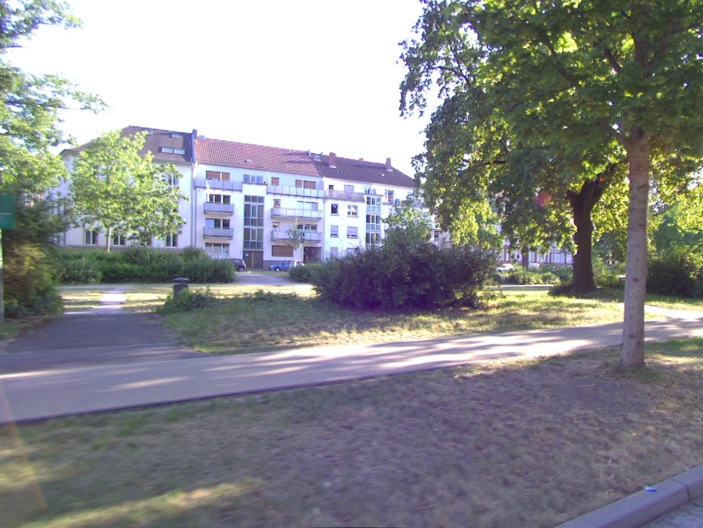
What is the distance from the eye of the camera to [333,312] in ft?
29.8

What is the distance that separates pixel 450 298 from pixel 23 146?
30205mm

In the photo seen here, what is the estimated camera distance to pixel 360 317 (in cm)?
874

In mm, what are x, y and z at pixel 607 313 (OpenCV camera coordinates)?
(6875, 1268, 11461)

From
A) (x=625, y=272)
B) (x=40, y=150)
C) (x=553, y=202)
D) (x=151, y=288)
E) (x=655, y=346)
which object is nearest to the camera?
(x=625, y=272)

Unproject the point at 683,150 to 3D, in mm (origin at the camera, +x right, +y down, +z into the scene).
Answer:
(4220, -1382, 5412)

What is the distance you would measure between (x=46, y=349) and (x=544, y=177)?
39.3 feet

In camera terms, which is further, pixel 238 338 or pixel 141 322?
pixel 141 322

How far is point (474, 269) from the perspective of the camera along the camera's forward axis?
10417mm

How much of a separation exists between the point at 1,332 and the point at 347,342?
16.8 feet

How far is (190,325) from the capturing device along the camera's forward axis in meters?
7.40

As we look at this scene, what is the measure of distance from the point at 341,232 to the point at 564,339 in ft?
167

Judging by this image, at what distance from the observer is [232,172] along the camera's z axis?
2075 inches

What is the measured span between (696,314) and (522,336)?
7438mm

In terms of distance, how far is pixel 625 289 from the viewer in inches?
201

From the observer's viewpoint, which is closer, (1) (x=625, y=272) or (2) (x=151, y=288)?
(1) (x=625, y=272)

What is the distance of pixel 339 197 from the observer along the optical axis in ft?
188

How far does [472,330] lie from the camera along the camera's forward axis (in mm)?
8270

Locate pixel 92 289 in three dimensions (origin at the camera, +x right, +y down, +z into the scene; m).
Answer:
(-11.46, 1.10, 19.36)

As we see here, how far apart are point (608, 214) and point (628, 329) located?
19535 millimetres

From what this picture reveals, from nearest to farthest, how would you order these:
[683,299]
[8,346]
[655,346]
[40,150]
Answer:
[8,346] < [655,346] < [683,299] < [40,150]

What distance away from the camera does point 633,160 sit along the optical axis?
5.03m

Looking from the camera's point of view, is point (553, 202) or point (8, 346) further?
point (553, 202)
